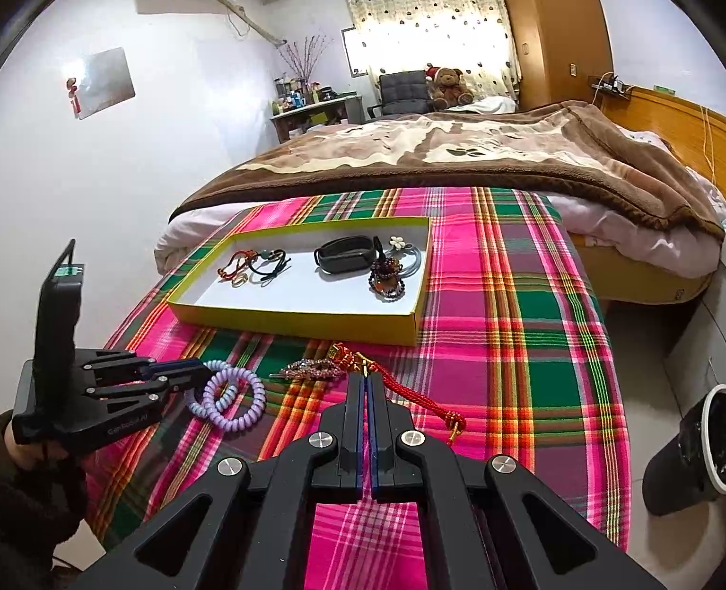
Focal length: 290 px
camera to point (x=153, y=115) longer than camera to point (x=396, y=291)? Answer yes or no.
yes
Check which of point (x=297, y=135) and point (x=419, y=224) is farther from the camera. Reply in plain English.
Point (x=297, y=135) is the more distant one.
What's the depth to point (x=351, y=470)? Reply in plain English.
It's 6.8 centimetres away.
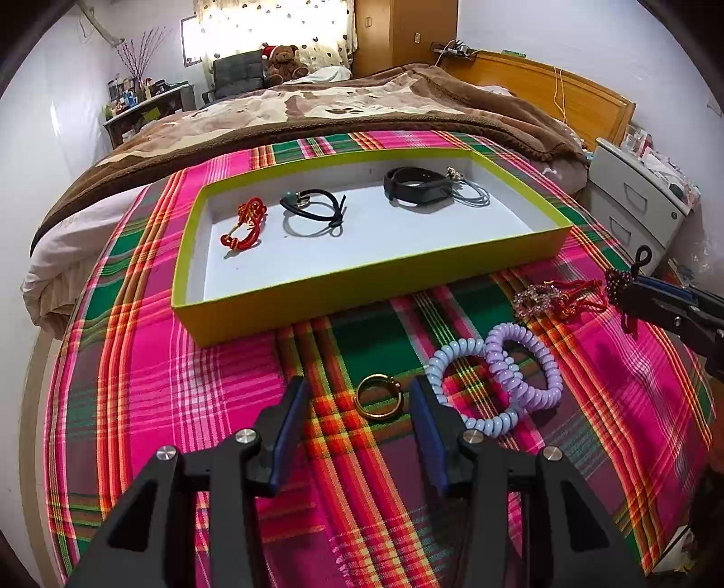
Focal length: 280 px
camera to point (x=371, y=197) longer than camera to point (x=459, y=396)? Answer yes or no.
yes
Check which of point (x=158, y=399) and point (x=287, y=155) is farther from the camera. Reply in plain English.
Point (x=287, y=155) is the more distant one.
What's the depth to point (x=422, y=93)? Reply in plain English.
It's 110.0 centimetres away.
